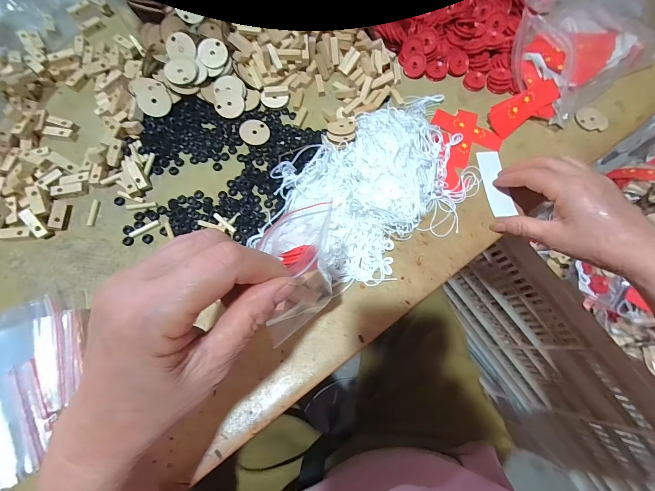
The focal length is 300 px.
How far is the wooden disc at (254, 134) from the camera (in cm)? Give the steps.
Endpoints: (238, 132), (270, 132)
Real size ≈ 3.8 cm
Apparent size = 270 - 238 = 32 px
Depth = focal length · real size / apparent size = 300 · 3.8 / 32 = 35.6 cm
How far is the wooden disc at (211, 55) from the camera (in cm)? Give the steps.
Endpoints: (212, 38), (212, 69)
Real size ≈ 3.7 cm
Apparent size = 69 - 38 = 31 px
Depth = focal length · real size / apparent size = 300 · 3.7 / 31 = 35.8 cm
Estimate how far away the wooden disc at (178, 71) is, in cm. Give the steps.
Endpoints: (163, 71), (197, 71)
Real size ≈ 4.0 cm
Apparent size = 197 - 163 = 34 px
Depth = focal length · real size / apparent size = 300 · 4.0 / 34 = 35.3 cm
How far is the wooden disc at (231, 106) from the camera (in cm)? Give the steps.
Endpoints: (214, 104), (245, 104)
Real size ≈ 3.8 cm
Apparent size = 245 - 214 = 31 px
Depth = focal length · real size / apparent size = 300 · 3.8 / 31 = 36.8 cm
